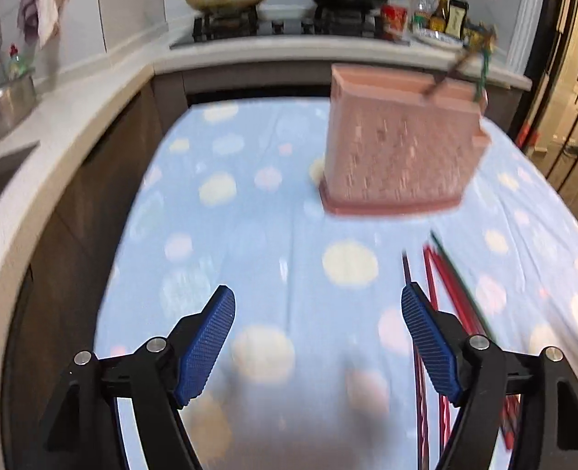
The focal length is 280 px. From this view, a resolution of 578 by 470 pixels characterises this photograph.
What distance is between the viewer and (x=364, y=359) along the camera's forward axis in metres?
0.206

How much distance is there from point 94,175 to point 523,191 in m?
0.740

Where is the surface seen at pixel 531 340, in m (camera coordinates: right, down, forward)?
(0.242, 0.117, 0.194)

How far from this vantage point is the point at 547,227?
288 millimetres

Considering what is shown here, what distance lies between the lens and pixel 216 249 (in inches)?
10.82

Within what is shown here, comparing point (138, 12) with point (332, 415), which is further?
point (138, 12)

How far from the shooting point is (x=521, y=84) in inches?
26.34

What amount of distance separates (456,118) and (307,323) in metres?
0.225

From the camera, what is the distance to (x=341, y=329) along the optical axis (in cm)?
22.4

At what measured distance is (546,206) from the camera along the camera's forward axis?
0.317m

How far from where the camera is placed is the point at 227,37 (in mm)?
667

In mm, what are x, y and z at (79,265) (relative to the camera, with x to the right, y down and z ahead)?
(-345, 58, 368)

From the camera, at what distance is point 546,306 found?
214 millimetres

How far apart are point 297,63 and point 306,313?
2.201 ft

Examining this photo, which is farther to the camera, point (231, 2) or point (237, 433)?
point (231, 2)

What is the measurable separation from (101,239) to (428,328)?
1.755ft

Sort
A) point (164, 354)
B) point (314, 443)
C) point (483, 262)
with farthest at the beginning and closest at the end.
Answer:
point (483, 262) > point (314, 443) > point (164, 354)

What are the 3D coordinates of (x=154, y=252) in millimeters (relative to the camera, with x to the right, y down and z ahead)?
(-140, 20, 271)

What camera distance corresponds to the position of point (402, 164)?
0.822 feet

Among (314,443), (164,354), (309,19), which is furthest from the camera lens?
(309,19)

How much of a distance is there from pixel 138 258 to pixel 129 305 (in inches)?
2.13

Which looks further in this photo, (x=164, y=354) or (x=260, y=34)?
(x=260, y=34)

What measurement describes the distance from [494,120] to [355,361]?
1.111m
